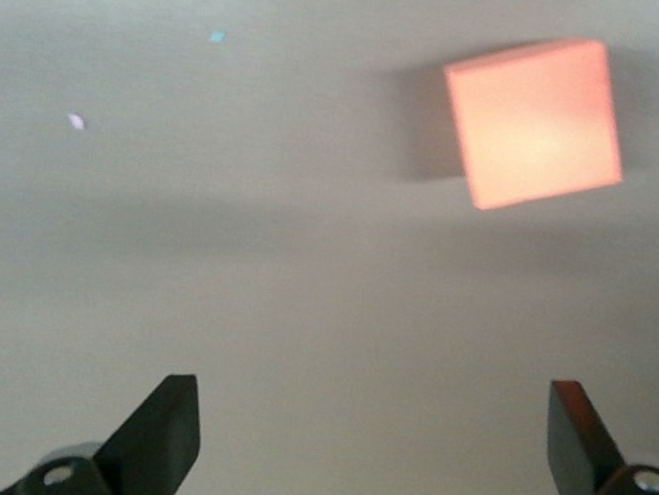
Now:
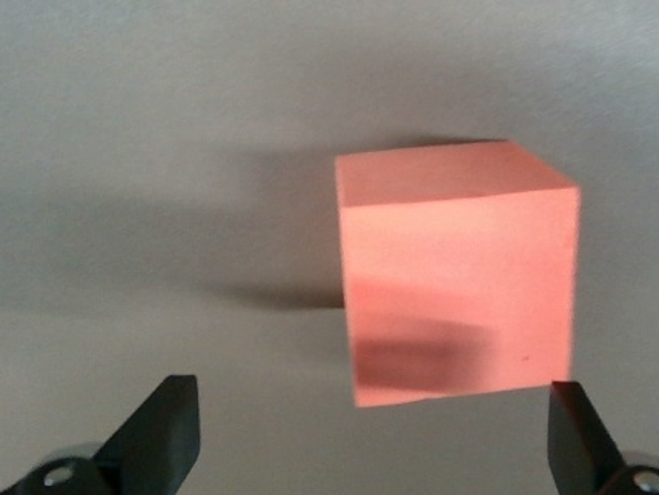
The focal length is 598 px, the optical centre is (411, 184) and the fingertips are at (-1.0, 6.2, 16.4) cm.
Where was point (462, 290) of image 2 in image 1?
[536, 119]
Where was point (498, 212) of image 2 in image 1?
[550, 65]
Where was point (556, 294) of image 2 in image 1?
[598, 117]
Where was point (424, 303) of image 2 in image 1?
[512, 130]
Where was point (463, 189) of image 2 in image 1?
[525, 54]
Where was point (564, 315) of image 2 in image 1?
[607, 131]
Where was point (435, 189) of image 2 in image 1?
[507, 58]
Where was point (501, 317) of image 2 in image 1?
[564, 136]
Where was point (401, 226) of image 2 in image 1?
[489, 82]
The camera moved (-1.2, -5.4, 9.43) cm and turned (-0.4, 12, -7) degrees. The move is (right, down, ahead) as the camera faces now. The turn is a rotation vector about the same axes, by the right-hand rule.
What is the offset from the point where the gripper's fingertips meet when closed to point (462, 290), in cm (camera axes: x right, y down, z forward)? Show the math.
In image 1: (536, 119)
Lens distortion: small
Without the rotation = (536, 119) rotated by (0.4, -12, 7) degrees = (416, 124)
Parallax in y = 124 - 290 = -166 px
Pixels from centre = 124 - 184 = -60 px
Depth = (focal length * move down - pixels from centre * move ahead) / parallax = (598 * (-5.4) - (-60) * 9.43) / (-166) = (-3229.2 - (-565.8)) / (-166) = -2663.4 / (-166) = 16.0 cm
Right of the camera = (x - centre x) * depth / focal length = (462 - 411) * 16.0 / 598 = 1.4 cm
Down from the camera = (y - centre y) * depth / focal length = (290 - 184) * 16.0 / 598 = 2.8 cm
Offset = (right, down, depth) - fingertips = (1.4, 2.8, 16.0) - (-1.0, 6.2, 16.4) = (2.4, -3.4, -0.4) cm
If I closed now, would that point be between the fingertips? no
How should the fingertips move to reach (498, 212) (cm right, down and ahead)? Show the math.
In image 1: (550, 65)
Lens distortion: small
Without the rotation = (550, 65) rotated by (0.4, -12, 7) degrees = (436, 74)
Parallax in y = 74 - 212 = -138 px
Pixels from centre = 74 - 184 = -110 px
Depth = (focal length * move down - pixels from centre * move ahead) / parallax = (598 * (-5.4) - (-110) * 9.43) / (-138) = (-3229.2 - (-1037.3)) / (-138) = -2191.9 / (-138) = 15.9 cm
Right of the camera = (x - centre x) * depth / focal length = (498 - 411) * 15.9 / 598 = 2.3 cm
Down from the camera = (y - centre y) * depth / focal length = (212 - 184) * 15.9 / 598 = 0.7 cm
Offset = (right, down, depth) - fingertips = (2.3, 0.7, 15.9) - (-1.0, 6.2, 16.4) = (3.3, -5.5, -0.5) cm
If I closed now, would that point be between the fingertips? no
